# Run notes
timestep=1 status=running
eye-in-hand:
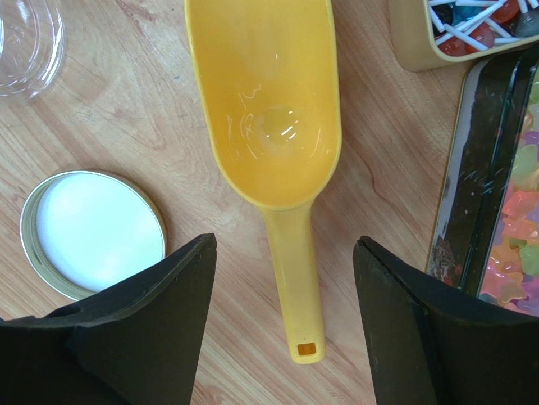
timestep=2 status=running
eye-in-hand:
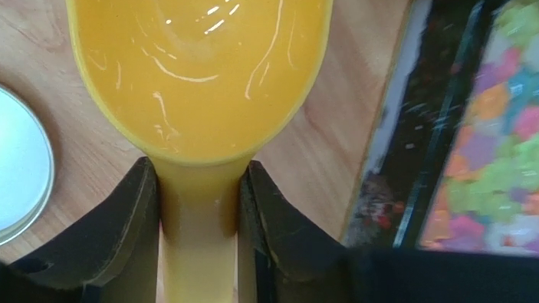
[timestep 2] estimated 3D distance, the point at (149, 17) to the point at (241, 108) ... 2.9 cm
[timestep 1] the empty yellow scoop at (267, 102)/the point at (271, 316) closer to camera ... the empty yellow scoop at (267, 102)
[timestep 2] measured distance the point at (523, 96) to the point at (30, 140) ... 25.3 cm
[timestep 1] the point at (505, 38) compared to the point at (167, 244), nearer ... the point at (505, 38)
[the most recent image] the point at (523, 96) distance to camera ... 28.2 cm
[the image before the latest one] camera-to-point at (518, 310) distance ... 20.0 cm
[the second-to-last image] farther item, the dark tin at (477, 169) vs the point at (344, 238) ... the point at (344, 238)
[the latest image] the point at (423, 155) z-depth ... 23.4 cm
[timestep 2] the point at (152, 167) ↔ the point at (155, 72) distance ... 2.9 cm
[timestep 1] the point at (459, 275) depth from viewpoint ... 17.8 cm
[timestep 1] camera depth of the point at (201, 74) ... 14.8 cm
